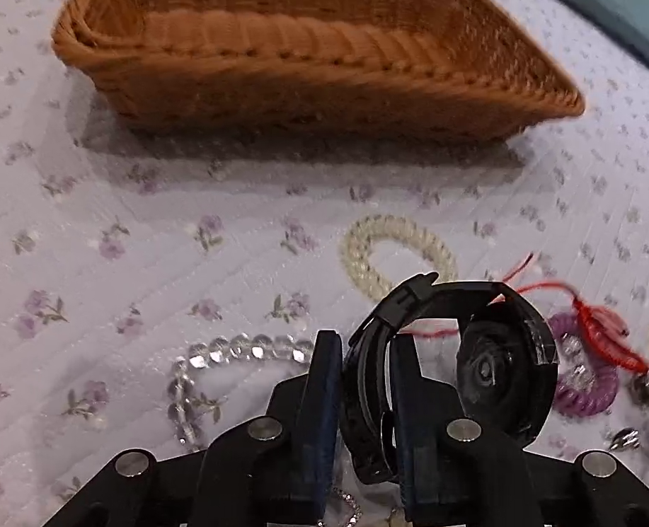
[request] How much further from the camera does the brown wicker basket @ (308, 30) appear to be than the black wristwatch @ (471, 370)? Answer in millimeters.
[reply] 143
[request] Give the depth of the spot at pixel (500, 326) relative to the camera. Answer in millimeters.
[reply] 130
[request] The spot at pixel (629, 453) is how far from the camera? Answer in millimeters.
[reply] 151
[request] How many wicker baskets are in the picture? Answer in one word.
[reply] One
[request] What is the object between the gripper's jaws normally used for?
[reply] Telling the time
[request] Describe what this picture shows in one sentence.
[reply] A black gripper holds a black wristwatch over a white floral cloth, with a brown woven basket, a clear beaded bracelet, coiled hair ties and a red cord lying around it.
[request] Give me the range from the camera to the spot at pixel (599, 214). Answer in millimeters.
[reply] 253
